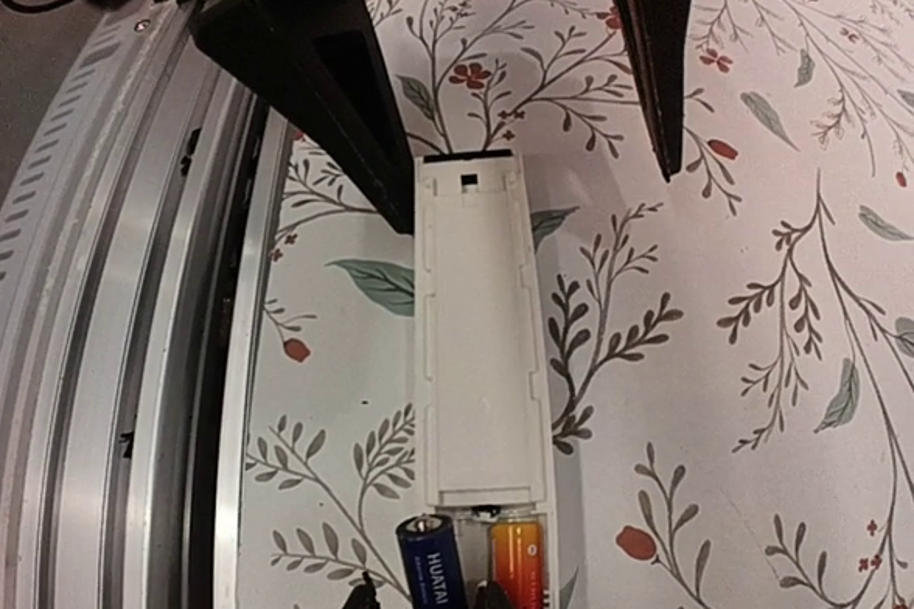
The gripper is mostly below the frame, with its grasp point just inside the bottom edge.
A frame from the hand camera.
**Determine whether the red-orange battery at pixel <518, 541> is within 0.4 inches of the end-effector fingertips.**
no

